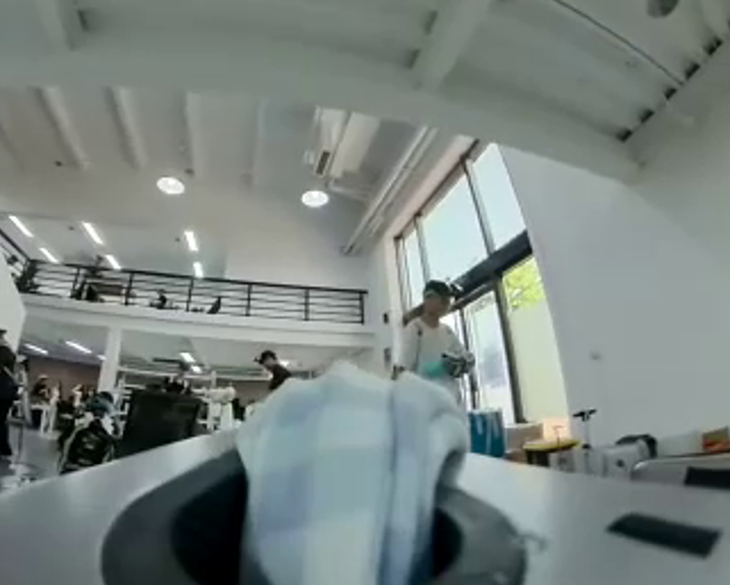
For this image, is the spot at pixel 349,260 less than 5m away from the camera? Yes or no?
no

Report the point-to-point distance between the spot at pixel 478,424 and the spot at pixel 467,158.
about 4.12m

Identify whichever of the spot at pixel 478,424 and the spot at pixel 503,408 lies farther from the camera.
the spot at pixel 503,408

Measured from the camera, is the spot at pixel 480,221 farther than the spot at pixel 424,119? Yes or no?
yes

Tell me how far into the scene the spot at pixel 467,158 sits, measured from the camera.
about 5.33m

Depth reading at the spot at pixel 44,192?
about 5.21m

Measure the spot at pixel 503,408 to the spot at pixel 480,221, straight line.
about 2.60m

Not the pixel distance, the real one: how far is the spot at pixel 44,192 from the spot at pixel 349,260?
about 7.14m

